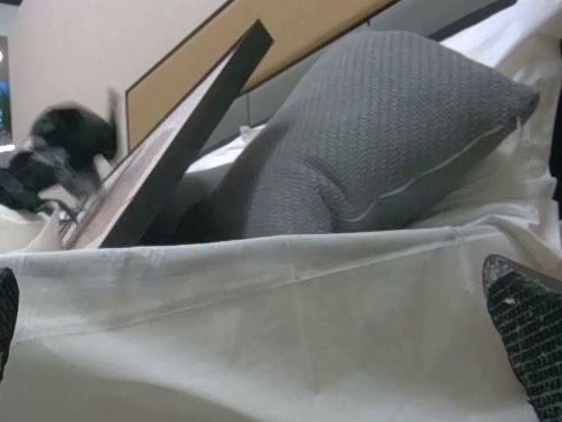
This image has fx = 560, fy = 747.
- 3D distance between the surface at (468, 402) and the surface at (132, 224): 0.381m
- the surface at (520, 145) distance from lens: 0.851m
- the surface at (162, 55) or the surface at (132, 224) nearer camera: the surface at (132, 224)
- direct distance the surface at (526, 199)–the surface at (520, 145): 0.073m
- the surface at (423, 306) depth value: 0.537m
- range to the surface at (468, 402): 0.547m
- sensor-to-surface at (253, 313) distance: 0.442m
